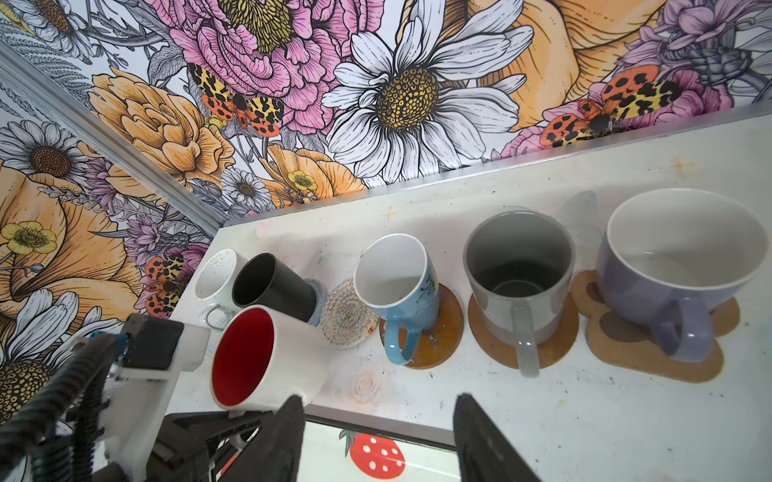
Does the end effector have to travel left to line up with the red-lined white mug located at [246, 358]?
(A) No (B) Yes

(B) Yes

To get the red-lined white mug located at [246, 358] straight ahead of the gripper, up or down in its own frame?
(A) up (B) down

(B) down

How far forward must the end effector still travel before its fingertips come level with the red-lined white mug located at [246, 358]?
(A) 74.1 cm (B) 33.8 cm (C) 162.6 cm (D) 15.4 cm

(D) 15.4 cm

